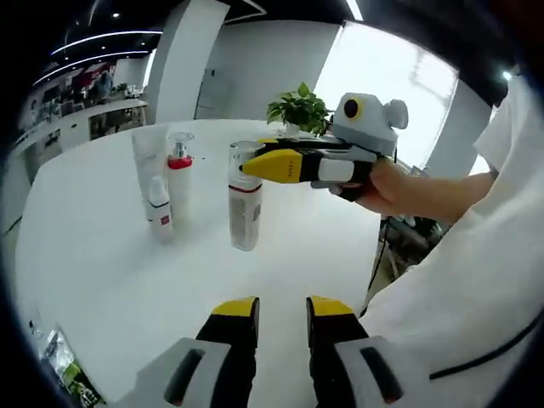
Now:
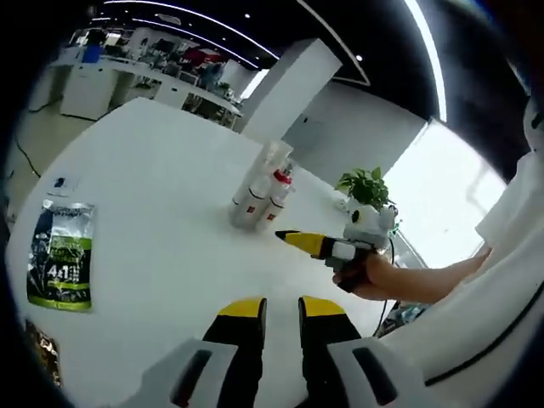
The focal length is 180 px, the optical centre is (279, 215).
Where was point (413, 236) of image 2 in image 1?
hidden
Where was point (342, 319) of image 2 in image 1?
on the gripper
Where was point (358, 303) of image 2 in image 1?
hidden
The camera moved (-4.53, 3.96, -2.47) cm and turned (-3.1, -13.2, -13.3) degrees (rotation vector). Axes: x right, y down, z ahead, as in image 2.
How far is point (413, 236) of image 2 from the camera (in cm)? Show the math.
Same point in image 1: hidden, so can't triangulate
Depth by eye ≈ 144.4 cm
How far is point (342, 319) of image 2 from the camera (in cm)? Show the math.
Same point in image 1: it moves with the camera, so can't triangulate
Depth by eye ≈ 7.6 cm
